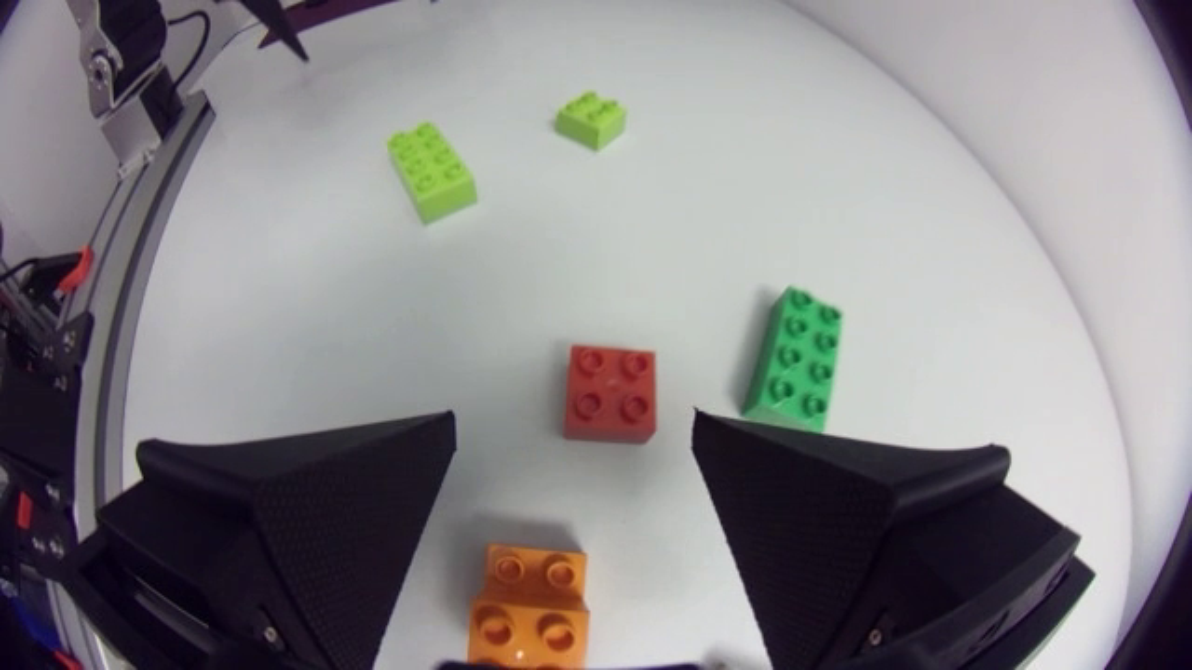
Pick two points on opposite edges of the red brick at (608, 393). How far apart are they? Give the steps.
Actual span ~ 3.1 cm
Edge pixels: (567, 391), (656, 397)
Span in the image = sqrt((656 - 567)**2 + (397 - 391)**2) = 89 px
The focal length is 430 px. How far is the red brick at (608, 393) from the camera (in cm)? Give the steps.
Distance = focal length * actual span / span in the image = 430 * 3.1 / 89 = 15.0 cm
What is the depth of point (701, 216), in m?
0.222
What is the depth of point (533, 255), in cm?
20.0
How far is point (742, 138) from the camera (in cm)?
26.9
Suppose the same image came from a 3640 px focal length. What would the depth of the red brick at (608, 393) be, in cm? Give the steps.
Distance = focal length * actual span / span in the image = 3640 * 3.1 / 89 = 126.8 cm
